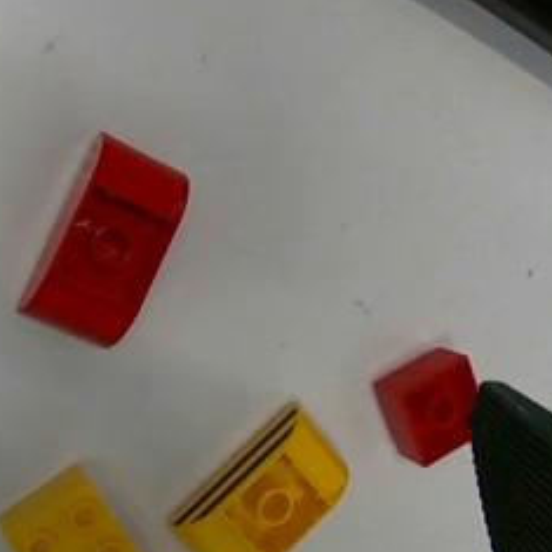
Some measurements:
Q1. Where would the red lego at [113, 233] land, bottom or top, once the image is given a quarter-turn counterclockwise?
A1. Bottom

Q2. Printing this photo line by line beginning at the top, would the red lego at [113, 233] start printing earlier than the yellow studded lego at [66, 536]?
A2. Yes

